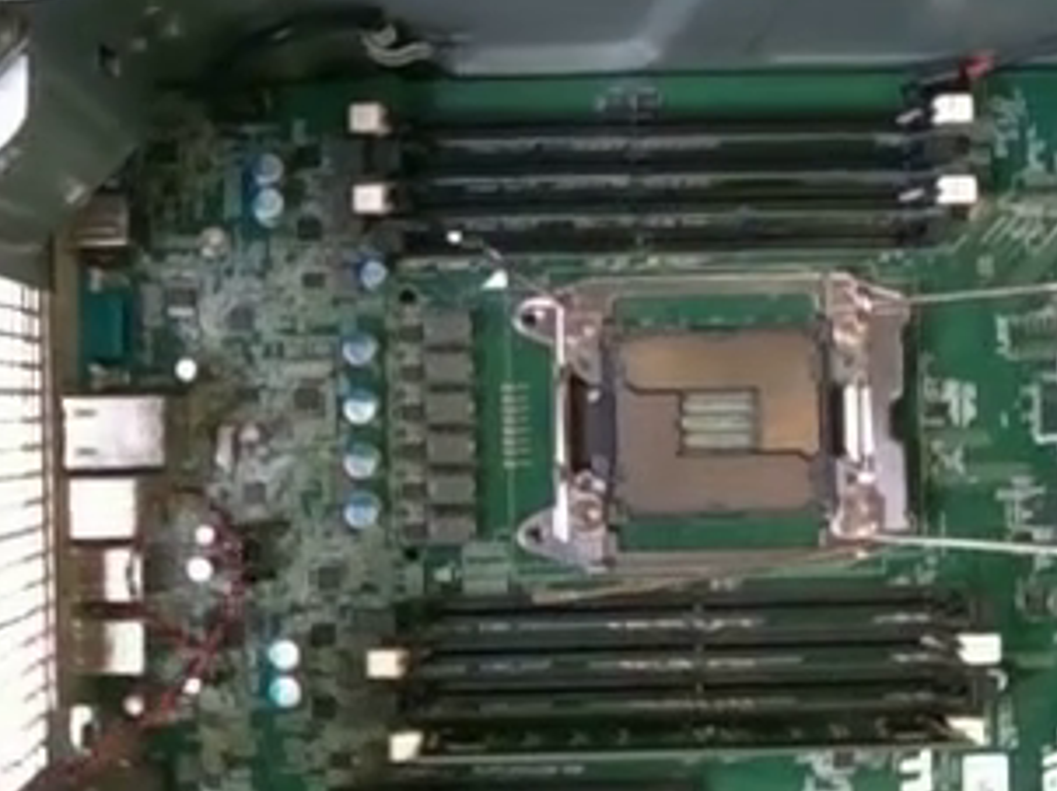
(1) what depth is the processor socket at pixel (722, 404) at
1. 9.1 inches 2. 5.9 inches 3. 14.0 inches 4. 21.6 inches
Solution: 3. 14.0 inches
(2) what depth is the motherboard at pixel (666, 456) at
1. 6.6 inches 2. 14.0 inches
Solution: 2. 14.0 inches
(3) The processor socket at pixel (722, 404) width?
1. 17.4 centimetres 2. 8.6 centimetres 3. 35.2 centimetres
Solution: 2. 8.6 centimetres
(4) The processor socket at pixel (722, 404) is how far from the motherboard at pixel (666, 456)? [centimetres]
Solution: 2.0 centimetres
